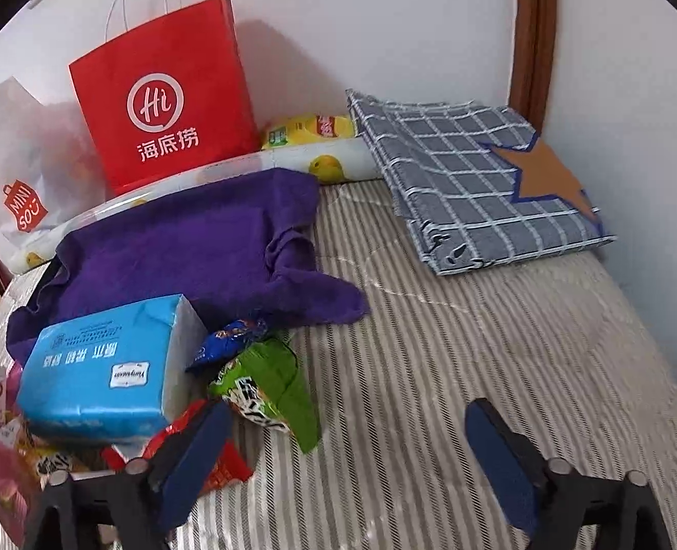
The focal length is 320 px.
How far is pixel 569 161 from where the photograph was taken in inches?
15.67

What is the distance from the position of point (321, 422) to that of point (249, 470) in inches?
2.07

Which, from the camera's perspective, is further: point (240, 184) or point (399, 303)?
point (240, 184)

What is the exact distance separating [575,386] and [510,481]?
0.549 ft

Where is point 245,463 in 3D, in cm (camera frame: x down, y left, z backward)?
(10.9, 5.6, -15.5)

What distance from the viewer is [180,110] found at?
326 mm

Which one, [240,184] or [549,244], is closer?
[549,244]

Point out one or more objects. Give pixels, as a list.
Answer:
- red packet (220, 467)

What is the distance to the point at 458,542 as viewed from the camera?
0.366ft

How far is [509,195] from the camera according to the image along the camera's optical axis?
0.297 m

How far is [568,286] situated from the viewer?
0.242m

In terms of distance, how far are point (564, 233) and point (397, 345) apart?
21.6 centimetres

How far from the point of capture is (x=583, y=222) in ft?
0.881

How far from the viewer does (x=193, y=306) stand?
0.666 ft

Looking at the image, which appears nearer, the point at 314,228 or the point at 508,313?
the point at 508,313

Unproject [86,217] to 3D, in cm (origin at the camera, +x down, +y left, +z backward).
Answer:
(-9.4, 35.5, -33.5)

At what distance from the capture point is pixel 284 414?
0.493 feet

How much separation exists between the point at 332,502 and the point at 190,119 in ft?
1.393
